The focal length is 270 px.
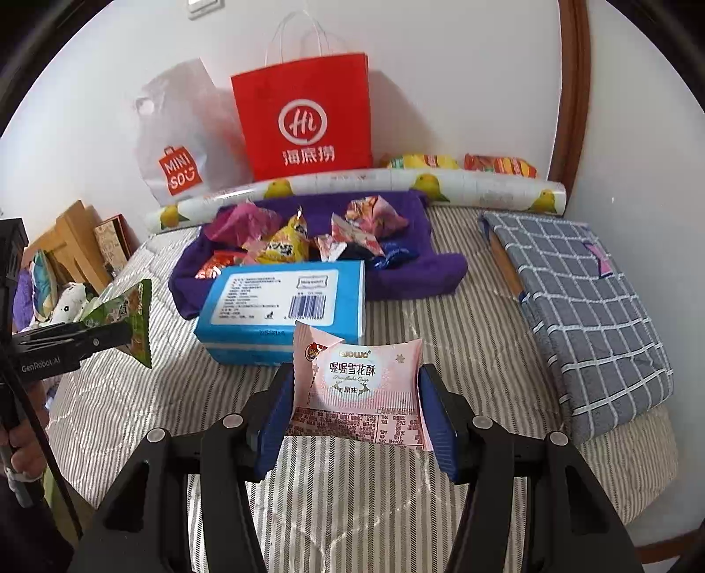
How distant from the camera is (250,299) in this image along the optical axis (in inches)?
9.21

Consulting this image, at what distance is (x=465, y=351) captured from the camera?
0.251m

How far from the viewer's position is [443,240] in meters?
0.381

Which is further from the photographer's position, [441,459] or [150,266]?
[150,266]

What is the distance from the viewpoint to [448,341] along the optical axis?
0.261 meters

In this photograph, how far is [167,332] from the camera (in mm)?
289

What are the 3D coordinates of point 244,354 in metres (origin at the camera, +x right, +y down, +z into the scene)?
(-0.106, 0.051, 0.235)

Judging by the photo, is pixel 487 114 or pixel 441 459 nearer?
pixel 441 459

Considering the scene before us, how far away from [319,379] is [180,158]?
1.693ft

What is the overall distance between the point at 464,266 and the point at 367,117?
302 millimetres

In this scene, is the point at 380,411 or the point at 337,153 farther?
the point at 337,153

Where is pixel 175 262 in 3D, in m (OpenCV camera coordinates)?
(-0.319, -0.064, 0.393)

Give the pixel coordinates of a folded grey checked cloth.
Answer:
(586, 299)

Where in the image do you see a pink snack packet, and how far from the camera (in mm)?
(357, 383), 107 mm

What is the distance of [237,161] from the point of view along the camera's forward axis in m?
0.444

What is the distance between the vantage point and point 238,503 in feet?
0.142

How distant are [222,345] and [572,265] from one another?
44.0 cm

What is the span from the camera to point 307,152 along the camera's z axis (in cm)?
42.4

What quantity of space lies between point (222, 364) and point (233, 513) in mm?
248

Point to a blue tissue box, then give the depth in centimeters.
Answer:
[287,304], 22.7 centimeters
